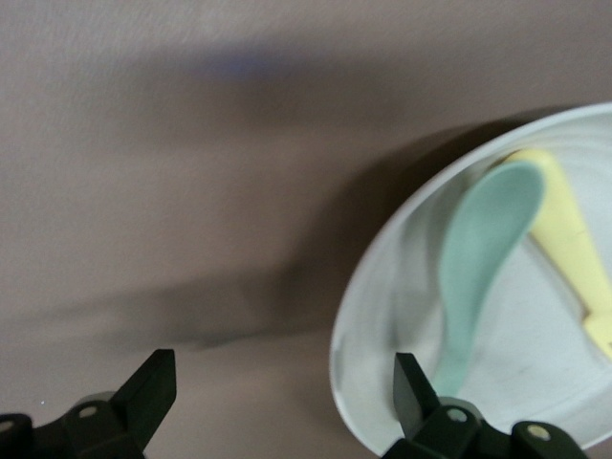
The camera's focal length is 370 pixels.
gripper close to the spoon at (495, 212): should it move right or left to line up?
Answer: right
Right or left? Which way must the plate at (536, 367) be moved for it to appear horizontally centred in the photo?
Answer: left
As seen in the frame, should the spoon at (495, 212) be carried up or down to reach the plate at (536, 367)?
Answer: down
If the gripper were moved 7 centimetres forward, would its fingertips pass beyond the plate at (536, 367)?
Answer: Yes.
